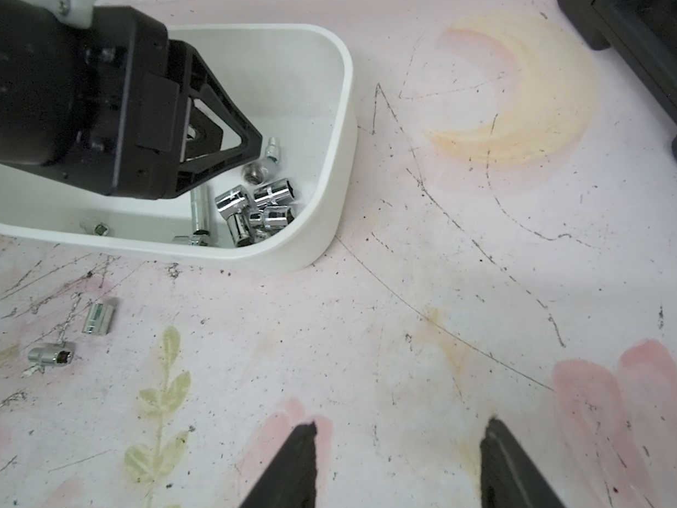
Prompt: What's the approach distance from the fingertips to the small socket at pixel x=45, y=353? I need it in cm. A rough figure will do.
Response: 13 centimetres more.

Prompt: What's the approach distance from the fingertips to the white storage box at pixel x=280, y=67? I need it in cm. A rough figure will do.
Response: 25 centimetres more.

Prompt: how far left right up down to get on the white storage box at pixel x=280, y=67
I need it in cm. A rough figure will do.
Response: Move 9 centimetres to the left and 7 centimetres up.

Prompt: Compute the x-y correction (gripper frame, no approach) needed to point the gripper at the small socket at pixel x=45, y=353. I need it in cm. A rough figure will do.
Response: The in-plane displacement from the gripper axis to the small socket at pixel x=45, y=353 amounts to 24 centimetres to the left and 9 centimetres down.

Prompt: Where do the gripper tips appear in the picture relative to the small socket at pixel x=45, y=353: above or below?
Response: In the picture, the gripper tips are below the small socket at pixel x=45, y=353.

